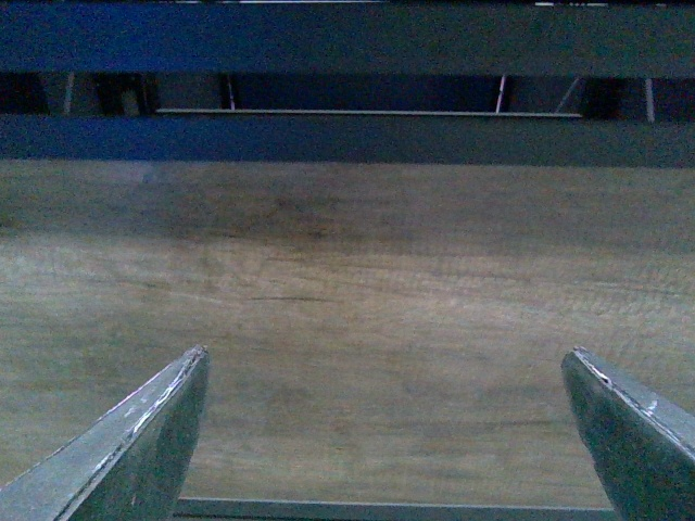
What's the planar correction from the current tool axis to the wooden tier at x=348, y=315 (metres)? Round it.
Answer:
left: 0.01, down: 0.12
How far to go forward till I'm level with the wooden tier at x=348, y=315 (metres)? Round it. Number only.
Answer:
0.18
